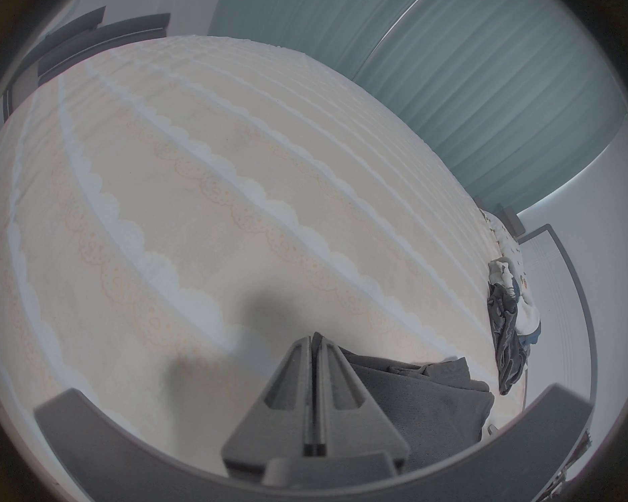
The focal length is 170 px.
camera range to point x=188, y=124	11.0 cm
nearer to lens (point x=438, y=302 / point x=375, y=111)	Point x=438, y=302
d(point x=272, y=133, point x=422, y=303)	22.6 cm
